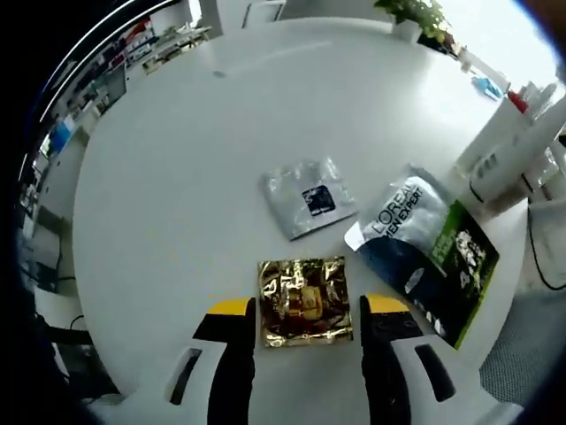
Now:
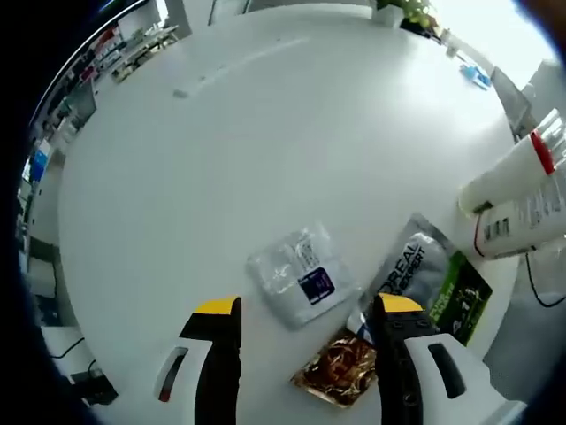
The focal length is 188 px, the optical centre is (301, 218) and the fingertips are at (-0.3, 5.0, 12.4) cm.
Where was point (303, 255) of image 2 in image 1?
[309, 175]
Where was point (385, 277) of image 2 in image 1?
[384, 205]
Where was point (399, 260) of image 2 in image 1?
[397, 194]
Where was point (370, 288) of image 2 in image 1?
[369, 211]
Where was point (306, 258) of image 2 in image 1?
[311, 178]
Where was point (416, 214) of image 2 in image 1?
[413, 164]
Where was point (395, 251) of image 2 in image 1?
[393, 186]
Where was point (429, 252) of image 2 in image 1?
[427, 195]
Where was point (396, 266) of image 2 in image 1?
[395, 199]
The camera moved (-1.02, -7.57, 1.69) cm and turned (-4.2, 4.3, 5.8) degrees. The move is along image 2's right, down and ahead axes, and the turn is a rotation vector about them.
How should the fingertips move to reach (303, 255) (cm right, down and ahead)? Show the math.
Same point in image 1: (309, 175)
Lens distortion: small
With the camera's turn undone = (309, 175) rotated by (4.2, -4.3, -5.8) degrees = (290, 160)
Parallax in y = 160 - 255 = -95 px
Pixels from centre = 160 - 218 = -58 px
Depth = (focal length * move down - pixels from centre * move ahead) / parallax = (188 * (-7.57) - (-58) * 1.69) / (-95) = (-1423.16 - (-98.02)) / (-95) = -1325.14 / (-95) = 13.9 cm
Right of the camera = (x - centre x) * depth / focal length = (303 - 301) * 13.9 / 188 = 0.1 cm
Down from the camera = (y - centre y) * depth / focal length = (255 - 218) * 13.9 / 188 = 2.7 cm
From the fingertips = (right, down, depth) - fingertips = (0.1, 2.7, 13.9) - (-0.3, 5.0, 12.4) = (0.4, -2.3, 1.5) cm
Is that point where the fingertips would close? no
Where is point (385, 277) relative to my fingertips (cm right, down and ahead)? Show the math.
Same point in image 1: (384, 205)
Lens distortion: too large to triangulate
Depth by eye ≈ 13.4 cm
Right of the camera ≈ 6.6 cm
Down from the camera ≈ 4.7 cm
From the fingertips = (right, down, depth) - fingertips = (6.6, 4.7, 13.4) - (-0.3, 5.0, 12.4) = (6.9, -0.3, 1.0) cm
Is that point where the fingertips would close? no
